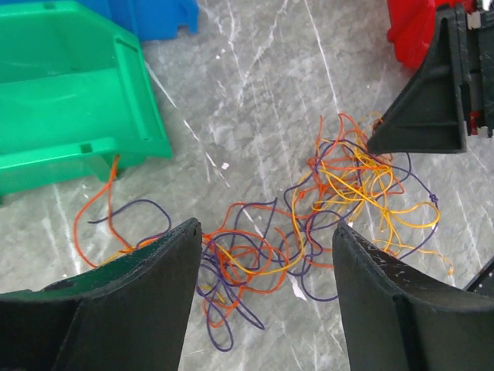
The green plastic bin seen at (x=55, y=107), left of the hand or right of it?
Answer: left
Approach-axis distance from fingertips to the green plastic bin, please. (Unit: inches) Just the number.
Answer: 6.3
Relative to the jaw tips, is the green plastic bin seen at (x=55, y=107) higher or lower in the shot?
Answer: higher
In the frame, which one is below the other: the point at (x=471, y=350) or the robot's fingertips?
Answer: the point at (x=471, y=350)
